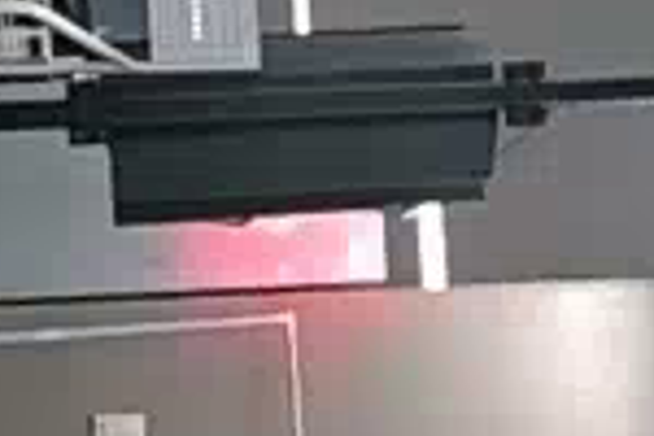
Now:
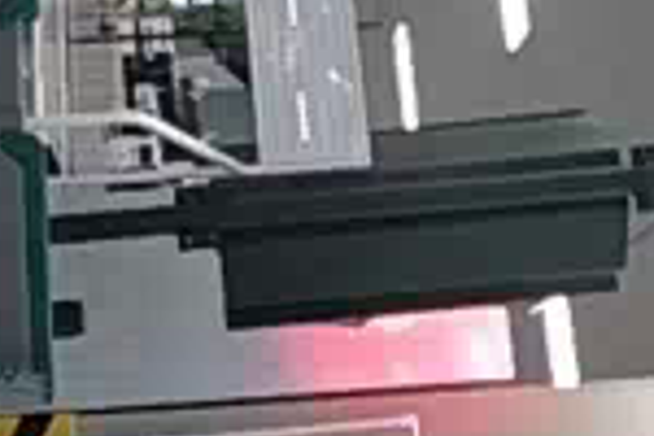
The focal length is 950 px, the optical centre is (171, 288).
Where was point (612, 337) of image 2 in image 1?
[477, 245]
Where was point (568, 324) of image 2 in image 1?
[439, 231]
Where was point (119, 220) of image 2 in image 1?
[12, 111]
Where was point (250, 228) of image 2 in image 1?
[140, 126]
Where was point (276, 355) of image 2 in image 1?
[160, 251]
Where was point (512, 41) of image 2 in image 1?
out of view
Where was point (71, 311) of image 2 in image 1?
out of view
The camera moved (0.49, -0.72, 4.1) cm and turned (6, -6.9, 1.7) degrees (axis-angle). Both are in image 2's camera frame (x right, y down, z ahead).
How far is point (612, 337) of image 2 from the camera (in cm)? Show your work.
In image 1: (477, 245)
Lens distortion: small
Corrected for the turn = (477, 245) rotated by (-6, 6.9, -1.7) degrees = (609, 334)
Parallax in x = 609 - 612 = -3 px, too small to triangulate
Estimated depth ~ 365.0 cm
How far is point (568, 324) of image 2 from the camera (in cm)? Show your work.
In image 1: (439, 231)
Lens distortion: small
Corrected for the turn = (439, 231) rotated by (-6, 6.9, -1.7) degrees = (567, 320)
Parallax in y = 320 - 324 = -4 px, too small to triangulate
Estimated depth ~ 396.0 cm
